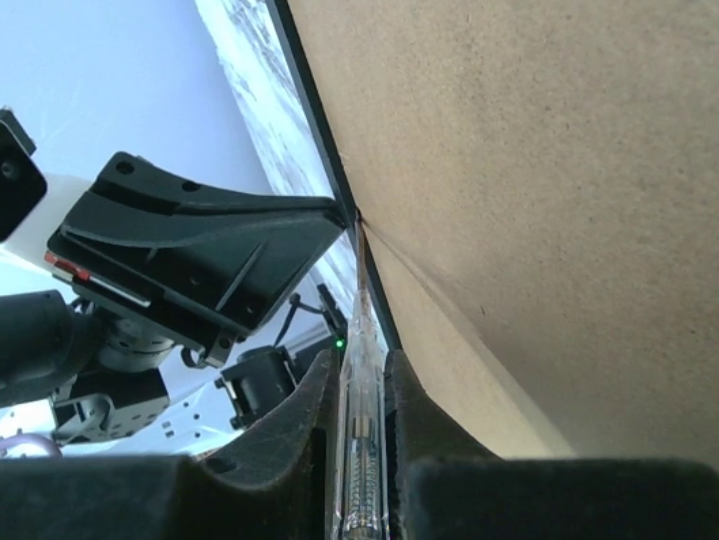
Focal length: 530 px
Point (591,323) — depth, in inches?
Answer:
3.4 inches
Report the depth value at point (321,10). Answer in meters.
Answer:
0.150 meters
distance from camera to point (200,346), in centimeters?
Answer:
26.7 centimeters
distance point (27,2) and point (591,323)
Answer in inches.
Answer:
25.7 inches
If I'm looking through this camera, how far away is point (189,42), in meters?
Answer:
0.625 meters
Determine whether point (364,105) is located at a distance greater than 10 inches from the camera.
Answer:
no
